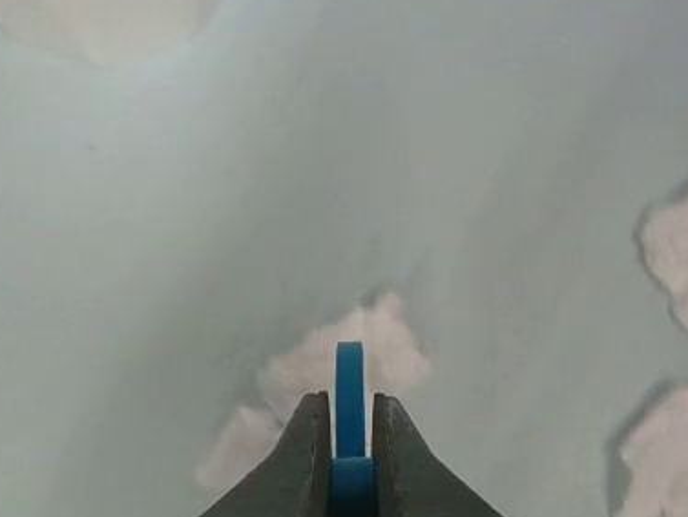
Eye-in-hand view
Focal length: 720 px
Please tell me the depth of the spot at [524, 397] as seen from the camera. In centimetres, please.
36.5 cm
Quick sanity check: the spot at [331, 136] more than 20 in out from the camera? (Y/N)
N
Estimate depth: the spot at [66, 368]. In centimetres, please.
37.2 cm
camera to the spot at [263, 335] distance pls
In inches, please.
14.9 in
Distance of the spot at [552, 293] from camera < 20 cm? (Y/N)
N
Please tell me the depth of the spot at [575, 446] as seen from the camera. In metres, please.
0.354 m
